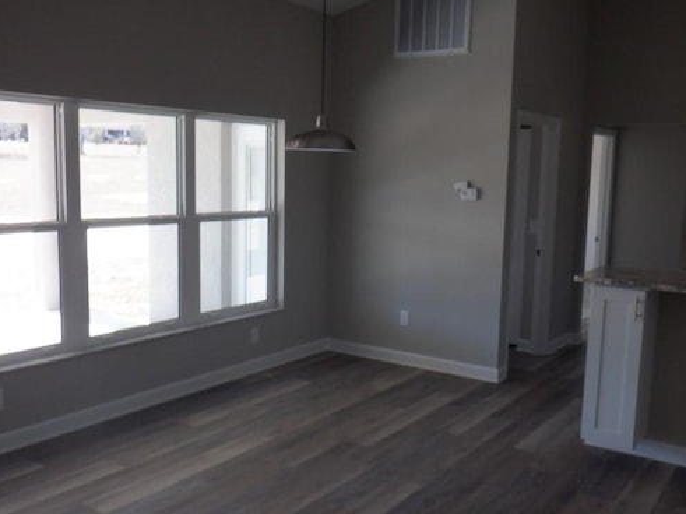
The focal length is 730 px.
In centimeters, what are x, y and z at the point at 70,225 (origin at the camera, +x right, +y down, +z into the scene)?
(-161, -19, 440)

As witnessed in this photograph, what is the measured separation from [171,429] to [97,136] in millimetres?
1865

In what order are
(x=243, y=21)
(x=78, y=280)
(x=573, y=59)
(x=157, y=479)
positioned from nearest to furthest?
1. (x=157, y=479)
2. (x=78, y=280)
3. (x=243, y=21)
4. (x=573, y=59)

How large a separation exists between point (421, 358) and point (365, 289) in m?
0.78

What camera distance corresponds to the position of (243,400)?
5114mm

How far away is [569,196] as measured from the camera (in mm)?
6552

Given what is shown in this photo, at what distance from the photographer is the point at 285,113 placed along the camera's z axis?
5.80 metres

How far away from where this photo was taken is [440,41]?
5630 mm

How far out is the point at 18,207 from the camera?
4.20 meters

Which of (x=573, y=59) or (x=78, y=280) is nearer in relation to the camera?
(x=78, y=280)

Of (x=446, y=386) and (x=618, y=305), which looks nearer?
(x=618, y=305)

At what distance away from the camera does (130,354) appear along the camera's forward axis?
4804 mm

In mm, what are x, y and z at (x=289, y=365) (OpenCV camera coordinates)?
(-436, 895, 6010)

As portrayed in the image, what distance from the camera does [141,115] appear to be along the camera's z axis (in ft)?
15.9

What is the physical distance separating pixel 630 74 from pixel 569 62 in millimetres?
624

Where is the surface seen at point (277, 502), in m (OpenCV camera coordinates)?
(-0.32, 1.21, 3.58)

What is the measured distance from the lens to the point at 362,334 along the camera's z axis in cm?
636

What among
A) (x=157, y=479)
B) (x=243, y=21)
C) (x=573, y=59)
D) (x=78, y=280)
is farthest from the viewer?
(x=573, y=59)

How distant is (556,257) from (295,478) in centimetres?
361

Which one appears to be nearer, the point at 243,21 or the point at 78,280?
the point at 78,280

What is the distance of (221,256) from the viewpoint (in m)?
5.58

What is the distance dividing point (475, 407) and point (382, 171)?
7.08ft

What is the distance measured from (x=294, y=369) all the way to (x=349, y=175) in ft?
5.67
